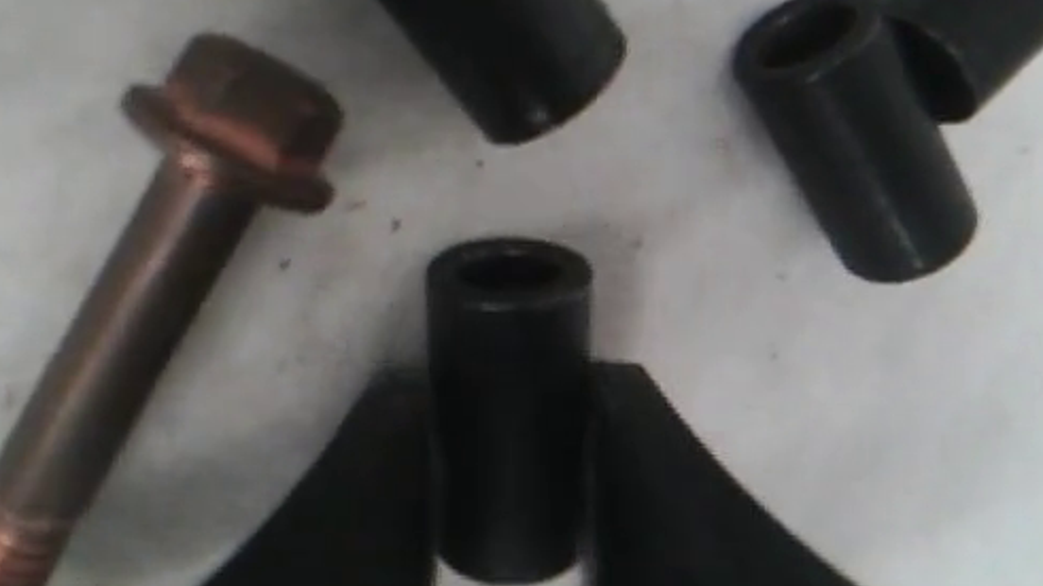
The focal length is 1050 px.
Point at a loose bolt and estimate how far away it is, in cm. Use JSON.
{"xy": [132, 340], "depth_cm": 9.5}
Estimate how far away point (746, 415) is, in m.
0.144
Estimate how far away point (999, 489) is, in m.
0.170
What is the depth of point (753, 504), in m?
0.085
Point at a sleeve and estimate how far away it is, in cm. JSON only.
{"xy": [506, 323], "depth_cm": 10.1}
